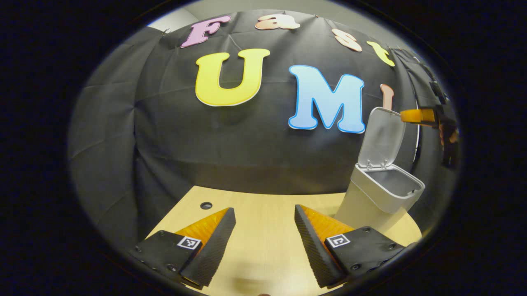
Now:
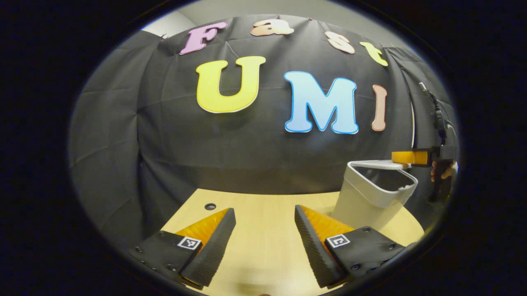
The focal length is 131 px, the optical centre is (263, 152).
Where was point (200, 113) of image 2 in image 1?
[198, 107]
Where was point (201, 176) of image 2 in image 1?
[197, 173]
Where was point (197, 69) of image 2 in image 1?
[198, 61]
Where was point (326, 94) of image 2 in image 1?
[333, 90]
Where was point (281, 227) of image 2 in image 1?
[280, 230]
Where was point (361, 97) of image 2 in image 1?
[368, 95]
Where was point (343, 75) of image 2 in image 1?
[350, 71]
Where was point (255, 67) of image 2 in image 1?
[258, 59]
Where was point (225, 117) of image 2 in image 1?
[225, 111]
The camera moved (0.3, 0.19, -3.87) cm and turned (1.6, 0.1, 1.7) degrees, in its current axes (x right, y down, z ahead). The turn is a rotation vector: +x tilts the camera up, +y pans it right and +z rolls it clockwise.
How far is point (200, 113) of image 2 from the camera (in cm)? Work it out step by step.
In image 1: (198, 107)
Lens distortion: too large to triangulate
Depth by eye ≈ 56.1 cm
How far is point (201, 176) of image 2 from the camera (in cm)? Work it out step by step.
In image 1: (197, 173)
Lens distortion: too large to triangulate
Depth by eye ≈ 64.9 cm
